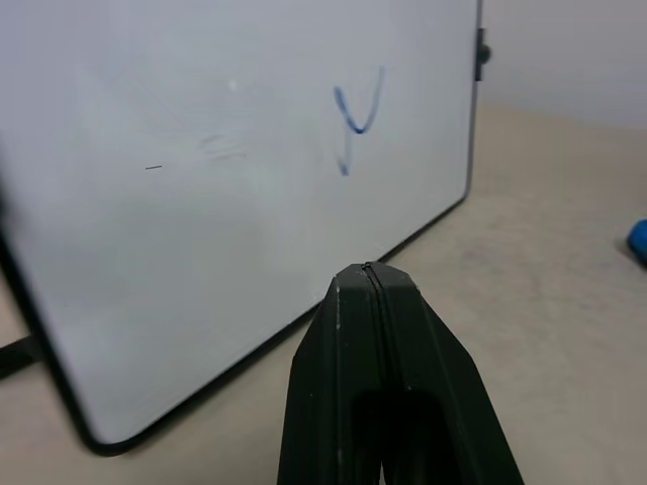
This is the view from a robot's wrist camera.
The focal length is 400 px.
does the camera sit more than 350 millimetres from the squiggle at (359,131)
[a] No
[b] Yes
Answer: [a] No
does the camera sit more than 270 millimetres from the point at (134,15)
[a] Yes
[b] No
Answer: [b] No
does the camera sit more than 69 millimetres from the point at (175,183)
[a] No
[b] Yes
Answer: [b] Yes
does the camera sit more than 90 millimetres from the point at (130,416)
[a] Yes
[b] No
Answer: [a] Yes
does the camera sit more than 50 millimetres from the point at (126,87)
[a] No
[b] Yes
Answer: [b] Yes
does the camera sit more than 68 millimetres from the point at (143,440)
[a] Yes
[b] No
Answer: [a] Yes
